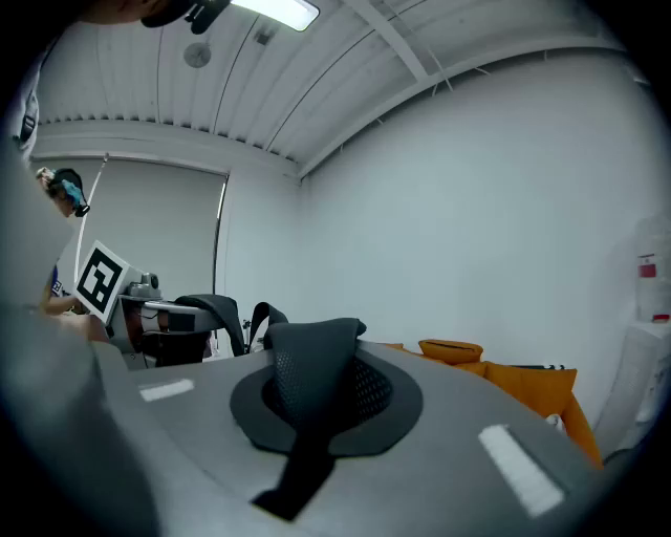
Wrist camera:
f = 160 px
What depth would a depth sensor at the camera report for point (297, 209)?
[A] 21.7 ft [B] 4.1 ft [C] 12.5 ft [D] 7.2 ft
D
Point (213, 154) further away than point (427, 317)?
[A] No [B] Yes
B
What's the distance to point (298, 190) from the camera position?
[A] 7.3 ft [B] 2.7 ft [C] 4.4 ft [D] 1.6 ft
A
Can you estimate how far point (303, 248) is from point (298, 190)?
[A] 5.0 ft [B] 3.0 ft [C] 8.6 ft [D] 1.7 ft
B
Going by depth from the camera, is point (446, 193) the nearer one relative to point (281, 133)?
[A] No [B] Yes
B
